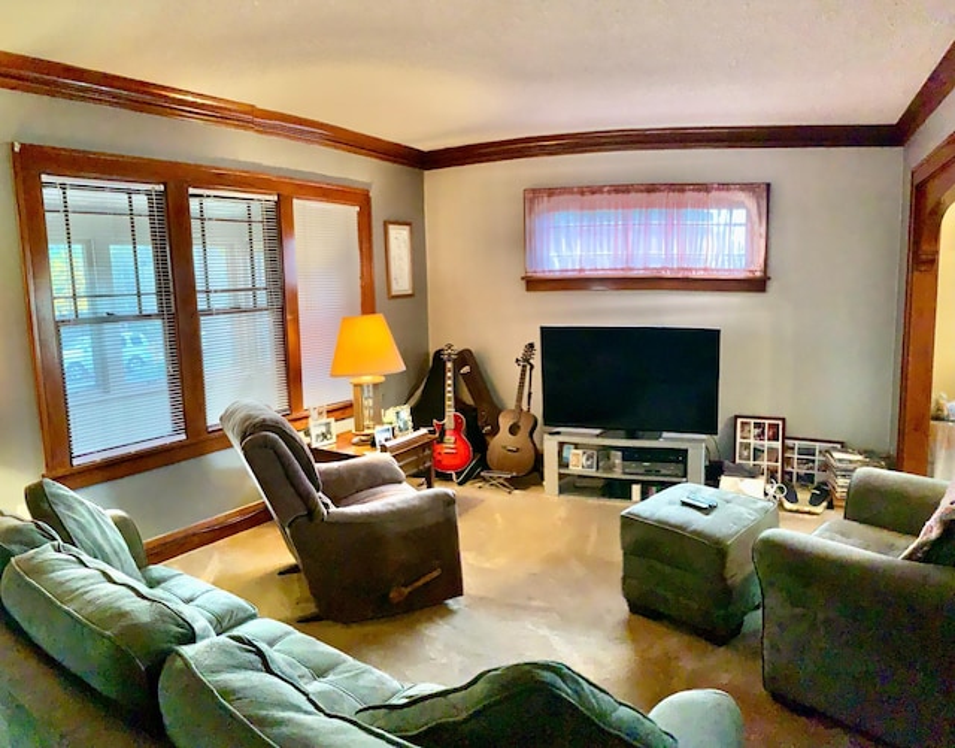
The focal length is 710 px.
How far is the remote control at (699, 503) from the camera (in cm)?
320.5
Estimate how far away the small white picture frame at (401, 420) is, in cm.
452.7
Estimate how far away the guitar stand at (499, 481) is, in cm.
515.6
